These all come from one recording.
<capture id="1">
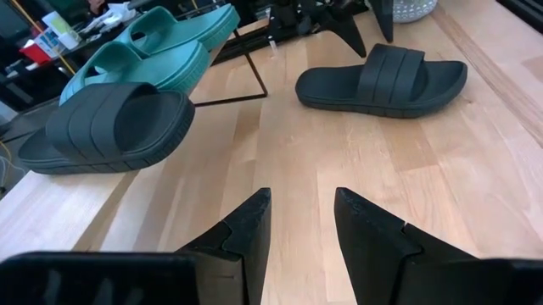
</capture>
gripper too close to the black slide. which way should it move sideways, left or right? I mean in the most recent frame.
right
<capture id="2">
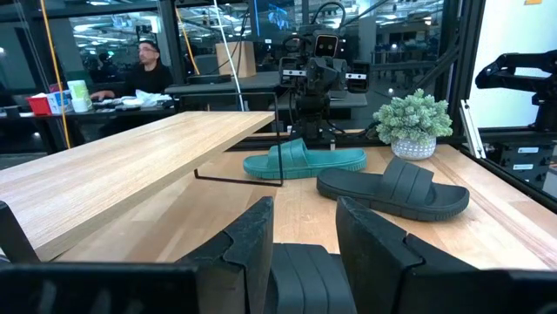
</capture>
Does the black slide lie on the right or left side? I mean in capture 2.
right
